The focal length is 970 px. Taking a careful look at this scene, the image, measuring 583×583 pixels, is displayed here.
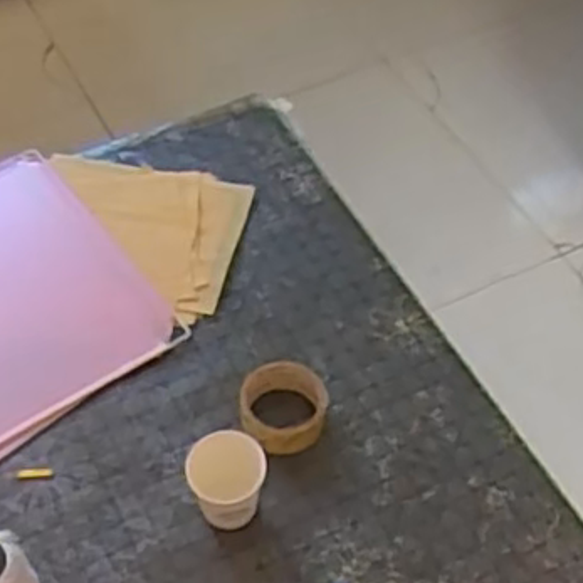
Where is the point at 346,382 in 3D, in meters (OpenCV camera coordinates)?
(0.061, 0.101, 1.064)

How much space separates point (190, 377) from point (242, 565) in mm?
229

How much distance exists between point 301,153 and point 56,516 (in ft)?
1.922

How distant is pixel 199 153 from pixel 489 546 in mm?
630

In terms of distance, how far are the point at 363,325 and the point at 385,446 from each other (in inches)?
6.20

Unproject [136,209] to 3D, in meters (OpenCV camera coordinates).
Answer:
(-0.186, -0.098, 1.180)

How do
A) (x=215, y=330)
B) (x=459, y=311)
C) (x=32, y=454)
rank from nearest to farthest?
(x=32, y=454)
(x=215, y=330)
(x=459, y=311)

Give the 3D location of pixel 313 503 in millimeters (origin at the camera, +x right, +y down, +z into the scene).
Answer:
(22, 213, 959)

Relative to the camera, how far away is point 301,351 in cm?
108.3

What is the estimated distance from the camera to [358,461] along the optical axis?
1.000 metres

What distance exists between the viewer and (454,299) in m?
1.697

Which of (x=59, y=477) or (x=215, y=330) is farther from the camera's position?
(x=215, y=330)

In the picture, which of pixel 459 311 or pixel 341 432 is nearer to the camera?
pixel 341 432

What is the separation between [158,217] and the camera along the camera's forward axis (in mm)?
1176

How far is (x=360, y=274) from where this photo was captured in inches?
45.39

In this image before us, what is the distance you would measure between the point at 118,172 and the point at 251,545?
0.518m

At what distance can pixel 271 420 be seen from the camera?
3.341 ft

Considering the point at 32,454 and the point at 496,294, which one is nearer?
the point at 32,454

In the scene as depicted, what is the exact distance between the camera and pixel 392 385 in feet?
3.486

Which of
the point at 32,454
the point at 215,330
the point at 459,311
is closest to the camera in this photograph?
the point at 32,454

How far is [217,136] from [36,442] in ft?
1.614

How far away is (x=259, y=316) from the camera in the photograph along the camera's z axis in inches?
43.36

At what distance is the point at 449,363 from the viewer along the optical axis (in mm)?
1074
